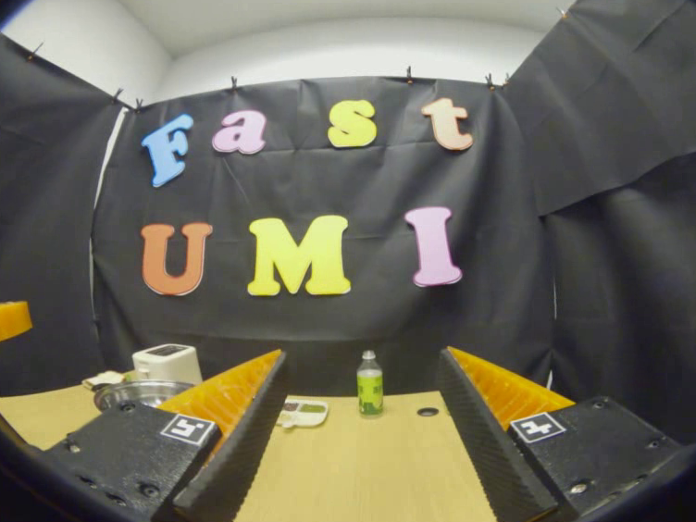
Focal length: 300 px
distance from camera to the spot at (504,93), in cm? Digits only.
101.7
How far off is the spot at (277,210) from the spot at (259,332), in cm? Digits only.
48.9
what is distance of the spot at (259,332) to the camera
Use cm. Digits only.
96.2
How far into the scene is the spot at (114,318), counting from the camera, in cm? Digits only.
89.0
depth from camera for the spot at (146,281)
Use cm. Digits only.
93.5
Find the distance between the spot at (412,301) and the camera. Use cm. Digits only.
95.9
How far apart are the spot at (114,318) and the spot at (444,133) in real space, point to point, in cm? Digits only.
156.1
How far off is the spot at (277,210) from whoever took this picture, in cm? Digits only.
102.6
